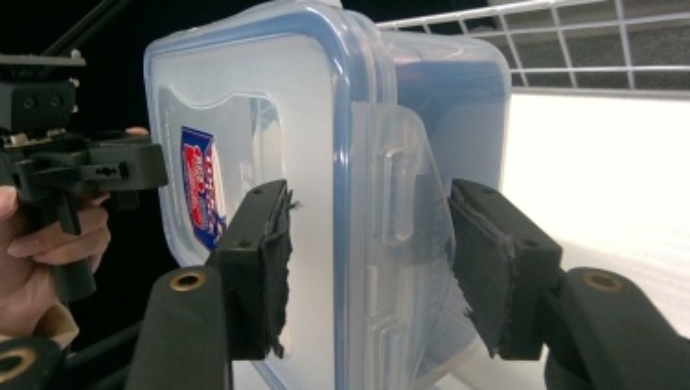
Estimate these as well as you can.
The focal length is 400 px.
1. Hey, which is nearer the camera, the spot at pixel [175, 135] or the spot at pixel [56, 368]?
The spot at pixel [56, 368]
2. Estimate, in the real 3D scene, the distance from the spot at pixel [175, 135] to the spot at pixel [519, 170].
346 millimeters
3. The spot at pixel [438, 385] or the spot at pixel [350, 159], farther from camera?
The spot at pixel [438, 385]
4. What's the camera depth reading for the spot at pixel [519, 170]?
427 millimeters
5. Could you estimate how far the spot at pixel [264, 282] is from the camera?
72 millimeters
